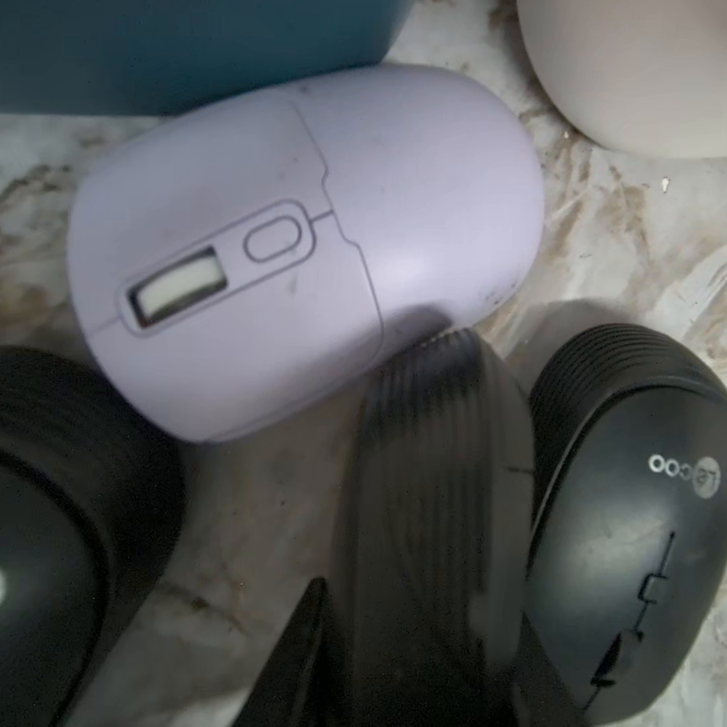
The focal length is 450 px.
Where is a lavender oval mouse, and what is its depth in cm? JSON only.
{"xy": [320, 221], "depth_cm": 7.7}
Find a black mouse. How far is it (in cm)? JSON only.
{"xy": [644, 451], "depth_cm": 10.3}
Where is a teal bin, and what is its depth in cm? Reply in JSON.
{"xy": [86, 22], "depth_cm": 6.3}
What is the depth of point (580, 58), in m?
0.106
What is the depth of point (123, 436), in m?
0.085
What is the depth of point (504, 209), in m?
0.095
